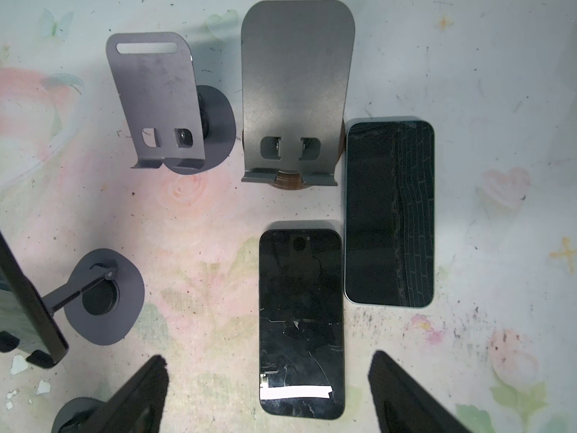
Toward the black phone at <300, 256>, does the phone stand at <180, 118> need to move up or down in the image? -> down
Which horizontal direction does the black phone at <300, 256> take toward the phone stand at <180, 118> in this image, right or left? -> left
